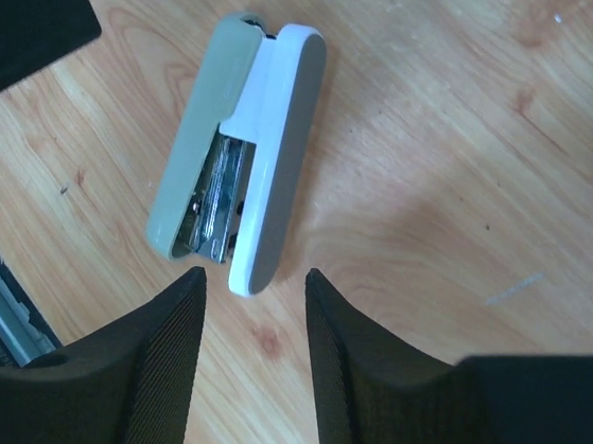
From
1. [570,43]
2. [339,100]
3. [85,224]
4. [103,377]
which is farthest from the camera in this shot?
[85,224]

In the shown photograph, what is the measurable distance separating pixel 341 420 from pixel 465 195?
0.119m

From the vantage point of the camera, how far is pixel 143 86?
212 millimetres

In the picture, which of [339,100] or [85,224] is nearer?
[339,100]

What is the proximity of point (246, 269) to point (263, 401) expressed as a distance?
3.11 inches

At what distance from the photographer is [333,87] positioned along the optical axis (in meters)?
0.179

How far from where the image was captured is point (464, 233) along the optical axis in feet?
0.561

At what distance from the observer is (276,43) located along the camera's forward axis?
0.517 ft

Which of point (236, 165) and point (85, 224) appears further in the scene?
point (85, 224)

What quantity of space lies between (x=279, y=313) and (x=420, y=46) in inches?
4.85

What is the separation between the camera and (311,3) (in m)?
0.177

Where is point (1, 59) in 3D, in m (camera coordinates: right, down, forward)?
(-0.059, -0.032, 0.087)

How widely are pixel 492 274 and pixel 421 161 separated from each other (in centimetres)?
4.9

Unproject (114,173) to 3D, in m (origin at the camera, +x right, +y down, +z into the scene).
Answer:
(-0.093, -0.025, 0.228)

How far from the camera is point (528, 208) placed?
0.162 metres

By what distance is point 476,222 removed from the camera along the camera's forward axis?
0.553ft

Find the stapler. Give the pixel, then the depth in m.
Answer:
(241, 193), 0.178 m

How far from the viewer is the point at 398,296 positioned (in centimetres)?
18.4
